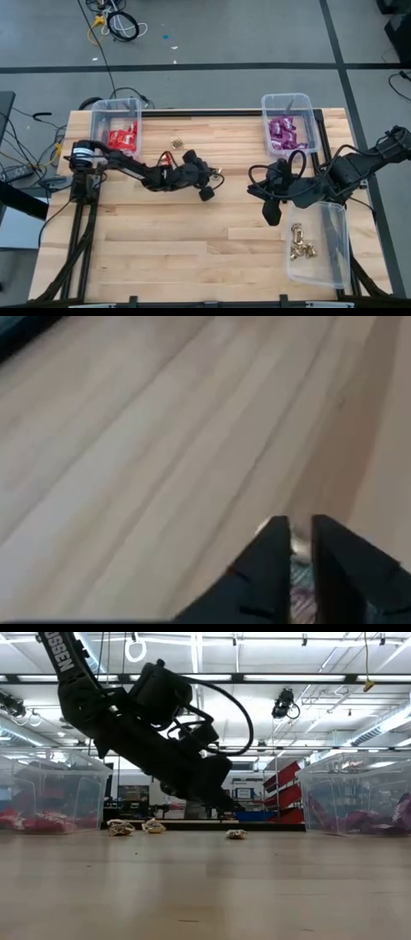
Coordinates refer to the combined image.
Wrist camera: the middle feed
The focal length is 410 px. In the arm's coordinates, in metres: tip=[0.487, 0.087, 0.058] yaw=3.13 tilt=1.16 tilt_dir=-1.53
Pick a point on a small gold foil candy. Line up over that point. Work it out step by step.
Small gold foil candy: pixel (301, 592)
Where the gripper would land: (301, 618)
Error right in the picture ≈ 0.001 m
Error up in the picture ≈ 0.007 m
Picture right, in the arm's axes = (cos(yaw), sin(yaw)) = (cos(3.13), sin(3.13)) = (-1.000, 0.012)
Picture up, in the arm's axes = (-sin(yaw), cos(yaw)) = (-0.012, -1.000)
Move = error right * picture right + error up * picture up = 0.001 * (-1.000, 0.012) + 0.007 * (-0.012, -1.000) = (-0.001, -0.007) m
Goal = tip + move = (0.487, 0.087) + (-0.001, -0.007) = (0.486, 0.080) m
Distance to move = sqrt((-0.001)^2 + (-0.007)^2) = 0.007 m
Lined up before moving (within 0.02 m)? 0.007 < 0.02, so yes
